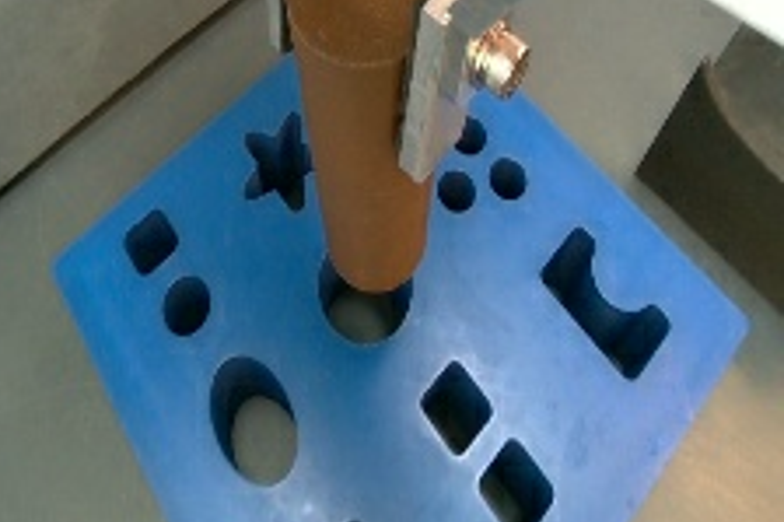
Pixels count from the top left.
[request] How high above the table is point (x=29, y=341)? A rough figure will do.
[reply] About 0 mm
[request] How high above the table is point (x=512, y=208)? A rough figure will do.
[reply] About 50 mm
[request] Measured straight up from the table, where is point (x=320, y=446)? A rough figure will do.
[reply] About 50 mm
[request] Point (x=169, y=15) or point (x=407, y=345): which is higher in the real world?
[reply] Point (x=407, y=345)
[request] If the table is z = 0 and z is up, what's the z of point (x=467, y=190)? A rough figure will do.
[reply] About 41 mm
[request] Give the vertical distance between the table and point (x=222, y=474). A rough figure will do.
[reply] About 50 mm
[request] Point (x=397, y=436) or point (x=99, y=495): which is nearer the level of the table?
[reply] Point (x=99, y=495)
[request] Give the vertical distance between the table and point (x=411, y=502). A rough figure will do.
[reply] About 50 mm
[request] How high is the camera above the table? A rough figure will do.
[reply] About 284 mm
